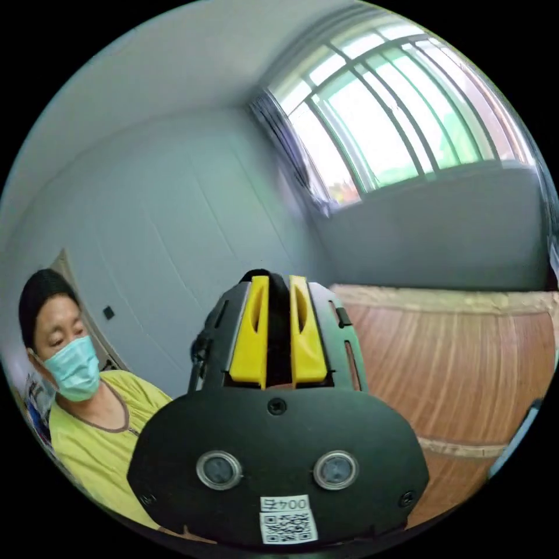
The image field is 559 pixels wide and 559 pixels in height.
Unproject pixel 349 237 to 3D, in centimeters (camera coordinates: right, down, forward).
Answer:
(90.9, -63.4, 202.8)

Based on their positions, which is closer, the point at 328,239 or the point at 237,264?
the point at 237,264

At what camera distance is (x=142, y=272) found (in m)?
1.22

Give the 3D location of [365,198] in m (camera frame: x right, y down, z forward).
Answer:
(0.977, -1.000, 1.598)

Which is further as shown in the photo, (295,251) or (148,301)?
(295,251)

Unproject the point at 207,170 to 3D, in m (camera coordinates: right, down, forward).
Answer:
(-0.847, -1.309, 1.508)

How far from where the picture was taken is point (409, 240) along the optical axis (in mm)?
1407

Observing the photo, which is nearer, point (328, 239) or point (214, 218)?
point (214, 218)

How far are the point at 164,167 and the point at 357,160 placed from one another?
7.276 feet

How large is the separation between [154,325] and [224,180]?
175.0 centimetres

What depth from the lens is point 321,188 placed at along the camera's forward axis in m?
2.07

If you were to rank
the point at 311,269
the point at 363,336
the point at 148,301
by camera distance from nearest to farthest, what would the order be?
the point at 363,336 → the point at 148,301 → the point at 311,269

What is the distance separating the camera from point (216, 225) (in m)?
1.61

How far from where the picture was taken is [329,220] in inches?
83.75

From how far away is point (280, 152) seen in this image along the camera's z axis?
1.87 meters

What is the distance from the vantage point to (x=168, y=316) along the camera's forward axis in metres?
1.37

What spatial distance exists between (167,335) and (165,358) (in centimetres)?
26.7

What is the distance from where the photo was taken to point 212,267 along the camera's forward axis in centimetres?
160.9

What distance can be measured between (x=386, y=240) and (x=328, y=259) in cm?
99.8

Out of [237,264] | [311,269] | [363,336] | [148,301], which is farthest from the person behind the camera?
[311,269]

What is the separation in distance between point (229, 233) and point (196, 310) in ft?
2.90

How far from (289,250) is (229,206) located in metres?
0.93

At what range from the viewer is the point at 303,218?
7.363 feet
